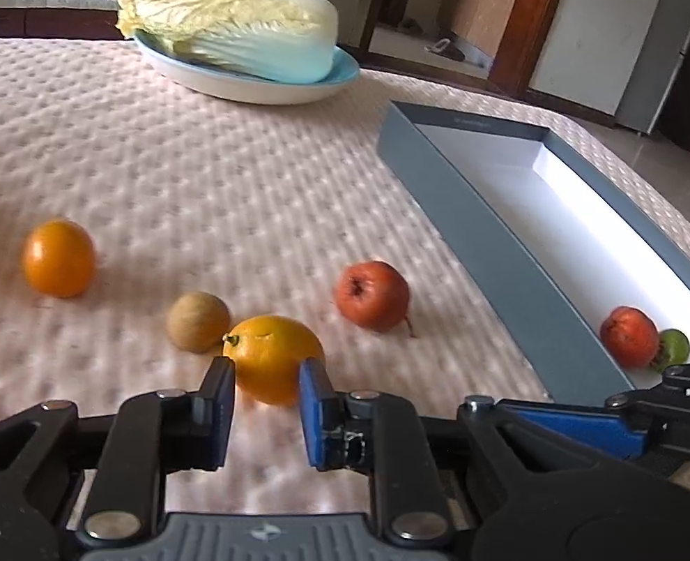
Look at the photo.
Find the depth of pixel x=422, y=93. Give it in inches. Depth: 21.8 in.
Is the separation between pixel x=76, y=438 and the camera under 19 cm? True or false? True.
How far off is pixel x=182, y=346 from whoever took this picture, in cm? Close to 19.4 cm.
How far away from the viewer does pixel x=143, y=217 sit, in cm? Roughly 25.4 cm.
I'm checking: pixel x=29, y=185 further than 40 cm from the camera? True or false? False.
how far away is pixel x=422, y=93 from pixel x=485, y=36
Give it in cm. About 288.1 cm apart.
